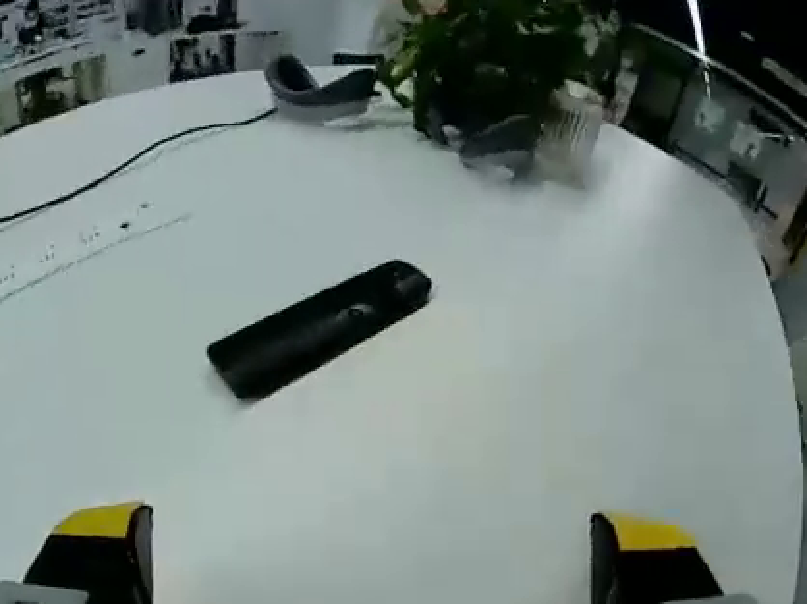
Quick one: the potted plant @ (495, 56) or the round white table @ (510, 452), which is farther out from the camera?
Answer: the potted plant
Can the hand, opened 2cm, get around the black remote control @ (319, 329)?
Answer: no
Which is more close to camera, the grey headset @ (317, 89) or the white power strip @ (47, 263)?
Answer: the white power strip
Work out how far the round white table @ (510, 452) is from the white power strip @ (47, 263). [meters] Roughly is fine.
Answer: 0.36m
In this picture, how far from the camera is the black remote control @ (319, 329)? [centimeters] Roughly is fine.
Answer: 24cm
